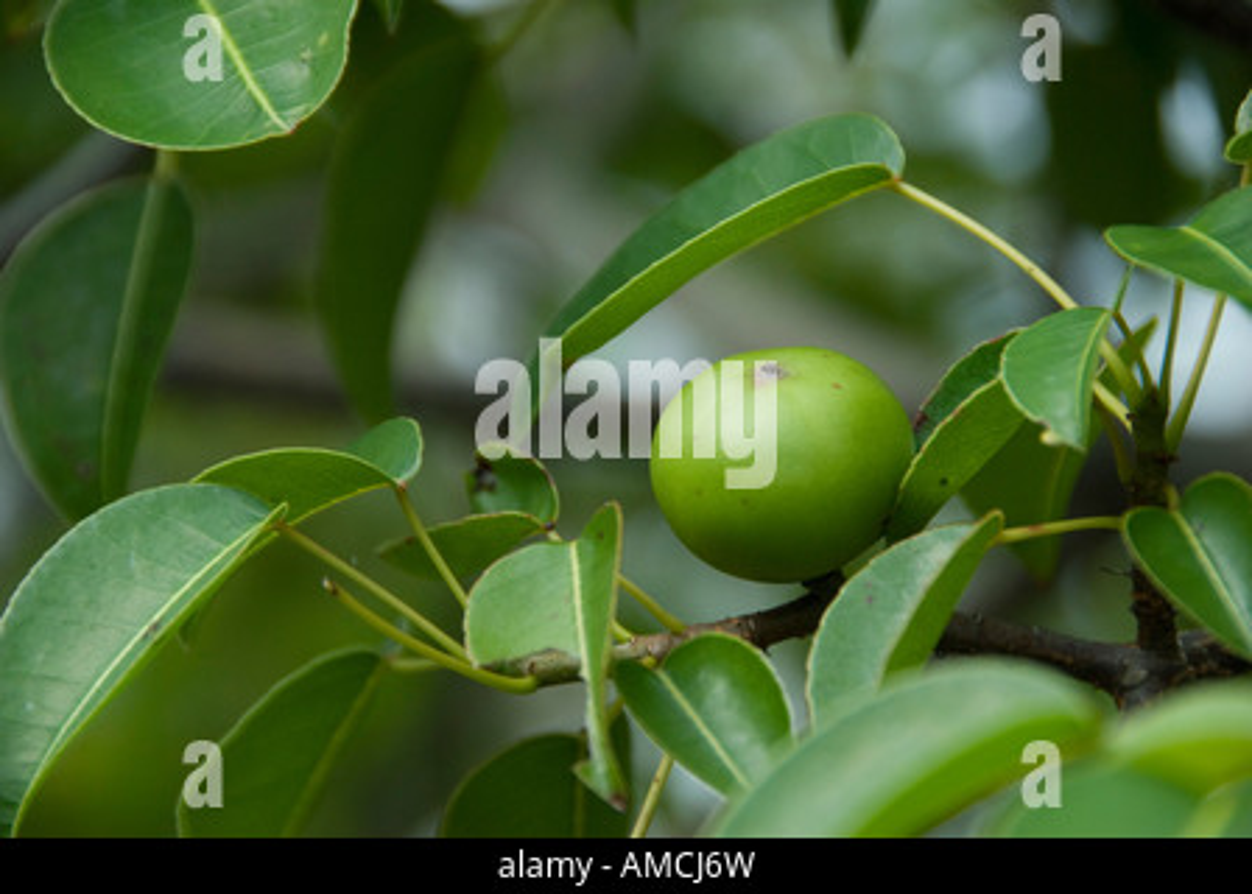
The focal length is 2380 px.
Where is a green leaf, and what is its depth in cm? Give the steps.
Pixel: (387, 208)
Endpoints: (350, 400), (445, 29)
Size in pixels = √((445 - 350)² + (400 - 29)²) = 383 px
True size ≈ 7.6 cm
Depth = focal length × true size / size in pixels = 2380 × 7.6 / 383 = 47.2 cm
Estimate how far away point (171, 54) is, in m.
0.31
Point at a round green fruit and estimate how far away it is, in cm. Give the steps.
Pixel: (781, 462)
Endpoints: (658, 498), (909, 423)
Size in pixels = √((909 - 658)² + (498 - 423)²) = 262 px
True size ≈ 3.4 cm
Depth = focal length × true size / size in pixels = 2380 × 3.4 / 262 = 30.9 cm
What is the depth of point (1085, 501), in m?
0.55
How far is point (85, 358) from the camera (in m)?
0.42
